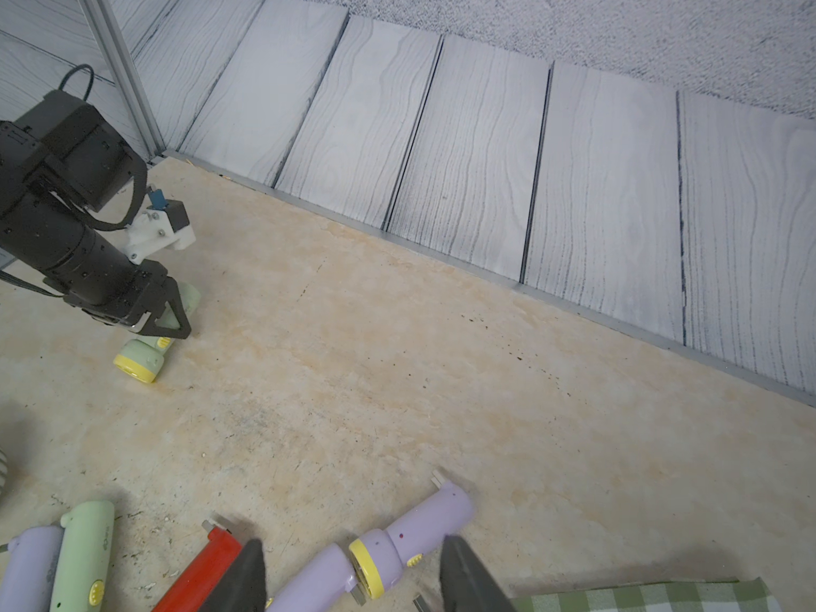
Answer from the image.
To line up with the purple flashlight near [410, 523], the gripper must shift right.
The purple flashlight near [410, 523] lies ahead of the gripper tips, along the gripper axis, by 0.159 m.
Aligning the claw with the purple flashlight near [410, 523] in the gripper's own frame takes 0.046 m to the right and 0.194 m down.
